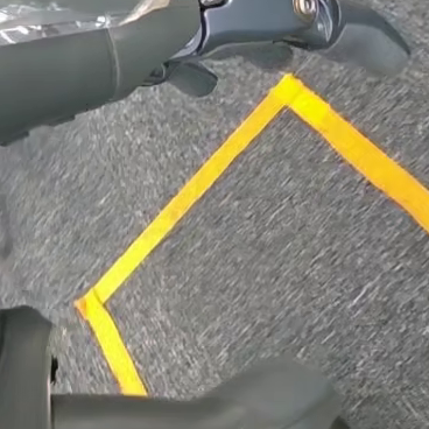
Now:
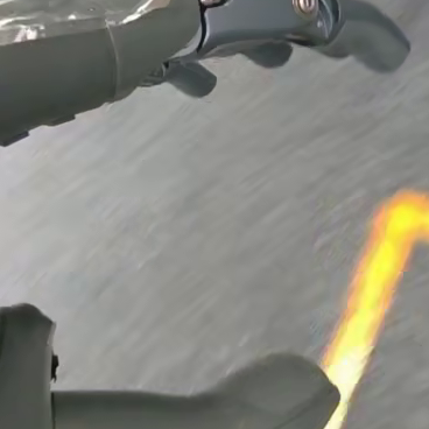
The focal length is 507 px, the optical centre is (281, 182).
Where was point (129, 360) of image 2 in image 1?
[131, 293]
